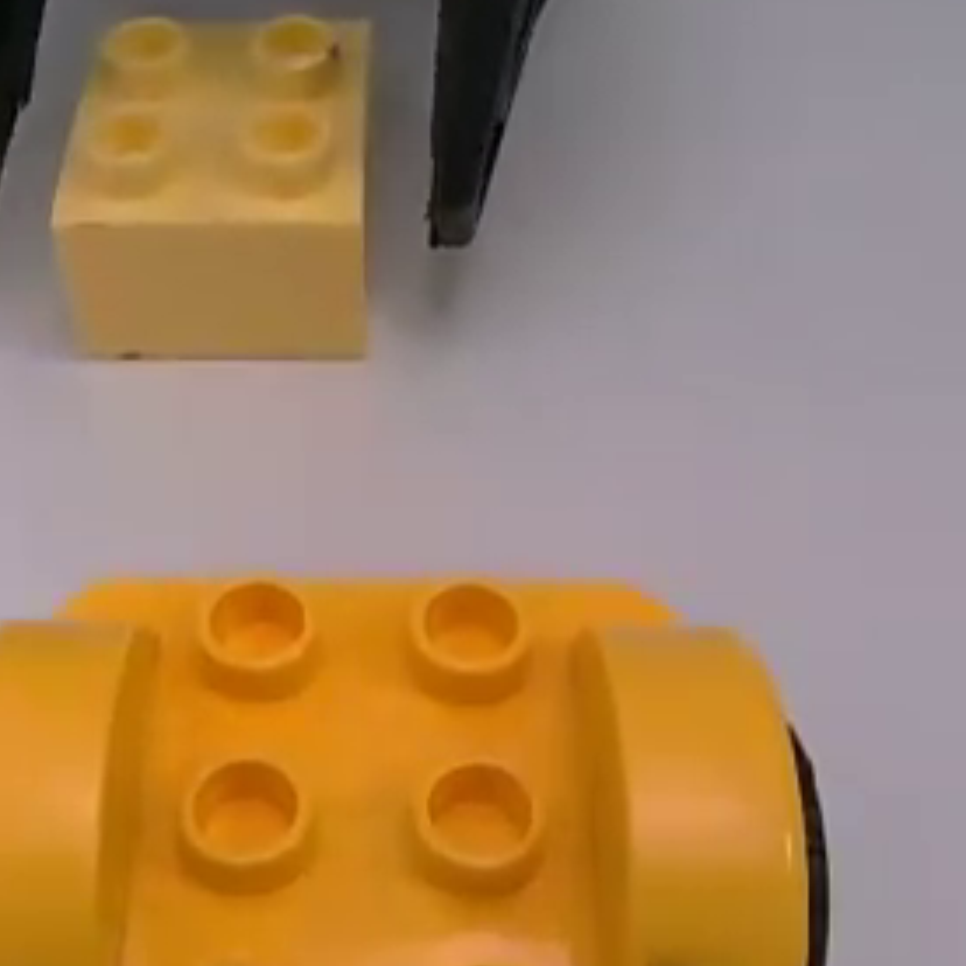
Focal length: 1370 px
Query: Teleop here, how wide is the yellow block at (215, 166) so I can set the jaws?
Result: 3.2 cm.
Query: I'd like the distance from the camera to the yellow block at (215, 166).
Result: 14.1 cm.
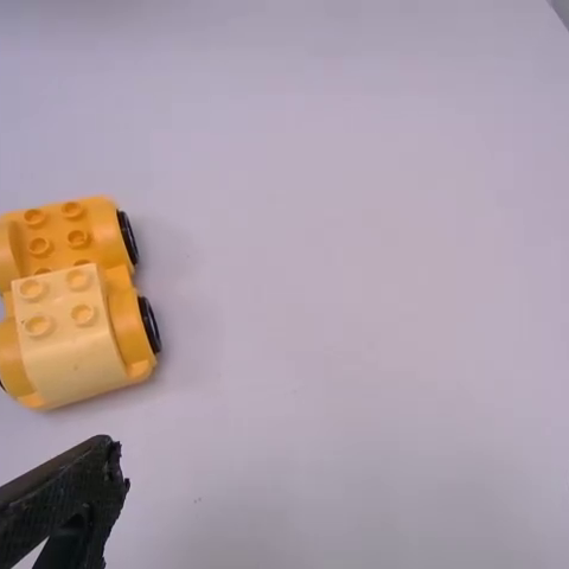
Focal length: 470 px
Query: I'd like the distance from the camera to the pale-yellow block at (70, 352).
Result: 17.7 cm.
